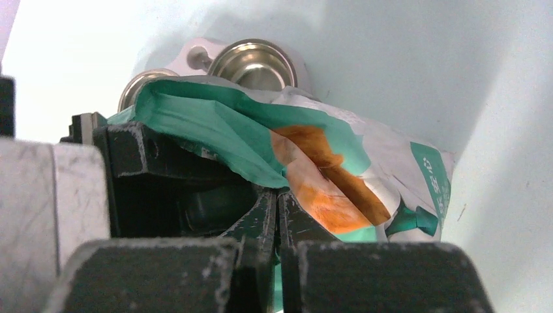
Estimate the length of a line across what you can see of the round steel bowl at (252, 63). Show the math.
Real size ≈ 11.4 cm
Edge pixels: (213, 60), (293, 67)
Apparent size = √((293 − 213)² + (67 − 60)²) = 80 px
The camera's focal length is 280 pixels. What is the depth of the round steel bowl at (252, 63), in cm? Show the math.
Depth = focal length × real size / apparent size = 280 × 11.4 / 80 = 39.9 cm
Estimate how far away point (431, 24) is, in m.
0.37
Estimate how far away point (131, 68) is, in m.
0.48
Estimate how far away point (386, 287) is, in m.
0.03
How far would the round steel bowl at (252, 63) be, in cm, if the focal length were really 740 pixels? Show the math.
Depth = focal length × real size / apparent size = 740 × 11.4 / 80 = 105.5 cm
